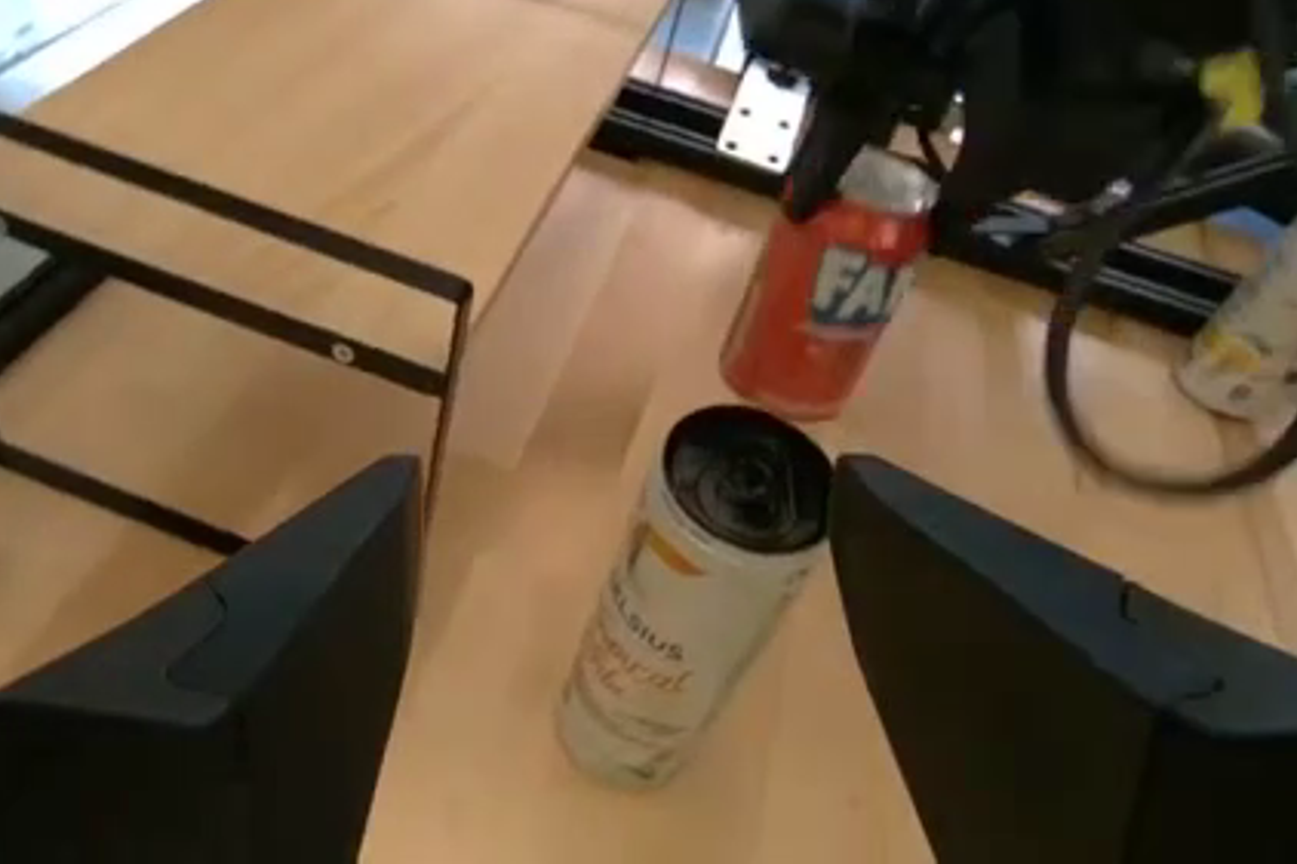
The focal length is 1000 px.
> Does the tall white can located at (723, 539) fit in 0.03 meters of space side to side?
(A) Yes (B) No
B
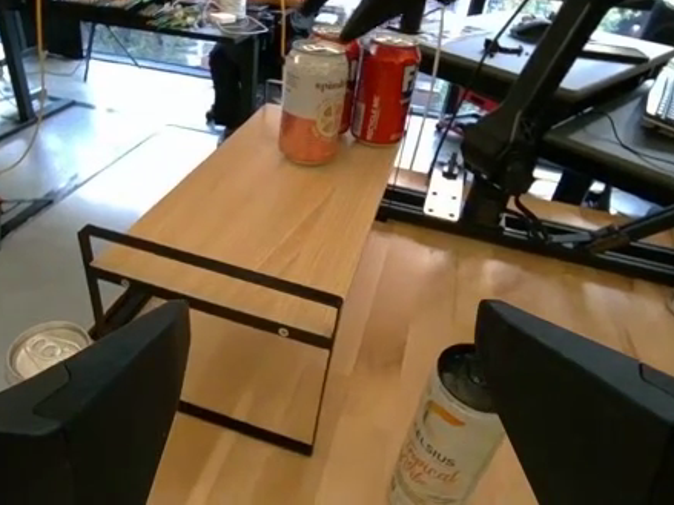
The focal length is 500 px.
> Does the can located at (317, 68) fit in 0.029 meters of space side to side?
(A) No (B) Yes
A
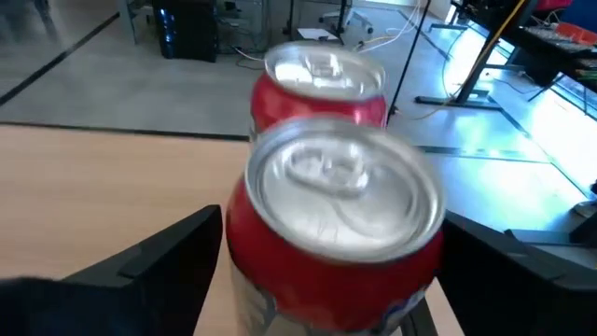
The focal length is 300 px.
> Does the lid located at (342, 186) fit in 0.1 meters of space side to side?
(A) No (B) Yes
B
